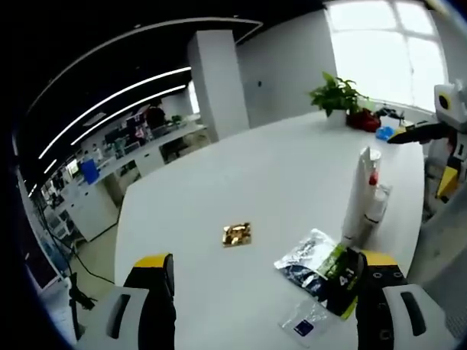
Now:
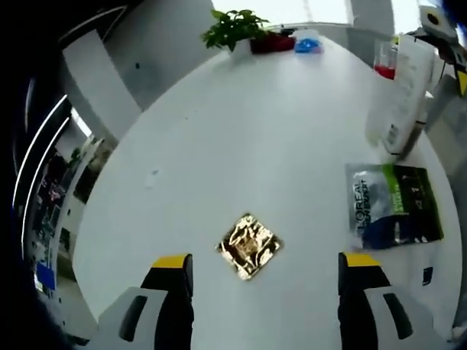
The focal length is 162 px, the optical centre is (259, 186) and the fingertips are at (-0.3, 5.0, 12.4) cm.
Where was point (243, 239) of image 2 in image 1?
[238, 230]
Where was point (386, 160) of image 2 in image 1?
[342, 240]
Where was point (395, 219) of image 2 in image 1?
[312, 274]
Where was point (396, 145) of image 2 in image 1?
[345, 229]
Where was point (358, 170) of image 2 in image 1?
[319, 235]
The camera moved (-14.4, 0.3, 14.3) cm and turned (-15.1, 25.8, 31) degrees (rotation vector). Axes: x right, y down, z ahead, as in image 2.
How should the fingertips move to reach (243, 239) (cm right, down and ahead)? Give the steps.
In image 1: (238, 230)
Lens distortion: small
Corrected for the turn = (238, 230) rotated by (15.1, -25.8, -31) degrees = (179, 216)
Parallax in x = 179 - 243 = -64 px
Pixels from centre = 179 - 259 = -80 px
Depth = (focal length * move right - pixels from centre * move ahead) / parallax = (162 * (-14.4) - (-80) * 14.3) / (-64) = (-2332.8 - (-1144)) / (-64) = -1188.8 / (-64) = 18.6 cm
Right of the camera ~ -1.9 cm
Down from the camera ~ 6.4 cm
From the fingertips = (right, down, depth) - fingertips = (-1.9, 6.4, 18.6) - (-0.3, 5.0, 12.4) = (-1.6, 1.4, 6.2) cm
Between the fingers? no
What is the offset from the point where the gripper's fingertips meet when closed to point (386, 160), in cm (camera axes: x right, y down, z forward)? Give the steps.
In image 1: (342, 240)
Lens distortion: too large to triangulate
Depth by eye ~ 17.6 cm
Right of the camera ~ 17.9 cm
Down from the camera ~ -3.8 cm
From the fingertips = (right, down, depth) - fingertips = (17.9, -3.8, 17.6) - (-0.3, 5.0, 12.4) = (18.2, -8.8, 5.2) cm
Between the fingers? no
